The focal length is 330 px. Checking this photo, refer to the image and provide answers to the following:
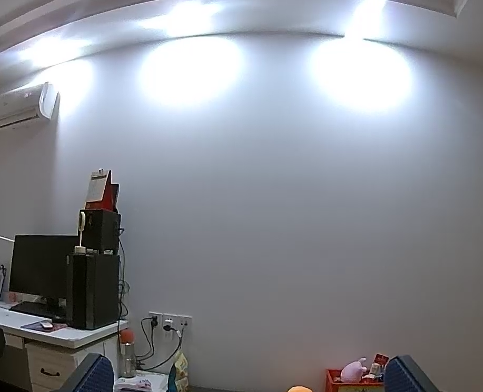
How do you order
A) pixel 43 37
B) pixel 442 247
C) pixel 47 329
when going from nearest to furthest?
pixel 47 329
pixel 442 247
pixel 43 37

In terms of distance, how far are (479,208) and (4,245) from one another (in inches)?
122.63

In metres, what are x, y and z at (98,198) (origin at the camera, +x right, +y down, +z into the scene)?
(-0.718, -0.012, 1.530)

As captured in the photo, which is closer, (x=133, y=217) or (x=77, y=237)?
(x=77, y=237)

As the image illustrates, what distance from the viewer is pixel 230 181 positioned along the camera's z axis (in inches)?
67.98

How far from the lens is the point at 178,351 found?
4.794 feet

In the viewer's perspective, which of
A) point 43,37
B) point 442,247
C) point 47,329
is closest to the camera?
point 47,329

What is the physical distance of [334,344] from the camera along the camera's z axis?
1474mm

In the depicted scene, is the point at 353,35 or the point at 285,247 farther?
the point at 353,35

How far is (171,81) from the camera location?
76.20 inches

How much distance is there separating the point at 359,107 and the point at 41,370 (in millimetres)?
2117

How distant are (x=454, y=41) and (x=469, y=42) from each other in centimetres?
11.5

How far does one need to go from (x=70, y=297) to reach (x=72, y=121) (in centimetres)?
123.3

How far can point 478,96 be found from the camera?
67.27 inches

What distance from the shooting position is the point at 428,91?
174.6cm

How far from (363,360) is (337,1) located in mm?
1966

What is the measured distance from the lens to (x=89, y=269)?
4.495 ft

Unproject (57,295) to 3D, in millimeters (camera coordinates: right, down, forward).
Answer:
(-1017, 494, 1517)

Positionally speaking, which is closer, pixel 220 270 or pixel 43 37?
pixel 220 270

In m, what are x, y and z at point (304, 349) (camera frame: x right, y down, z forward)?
(0.323, 0.764, 1.485)

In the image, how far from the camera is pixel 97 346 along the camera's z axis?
1.271 meters

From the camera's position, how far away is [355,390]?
4.000 feet

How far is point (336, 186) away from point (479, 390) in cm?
152.5
